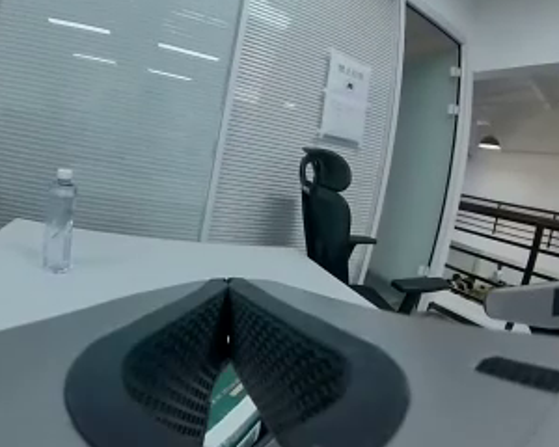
What distance is the point at x=185, y=252 from the camera at? -> The range from the camera to the point at x=185, y=252 is 851 mm.
What distance is the point at x=144, y=97 from the camera at? -> The range from the camera to the point at x=144, y=97 is 955 mm.
What distance is the point at x=435, y=235 from the camera at? -> The range from the camera to the point at x=435, y=235 is 2350 mm.
What distance is the point at x=394, y=23 from the camera at? -> The range from the camera to the point at x=394, y=23 is 1518 mm.
What distance is the point at x=274, y=56 from the camera at? -> The range from the camera to the point at x=274, y=56 is 1183 mm.
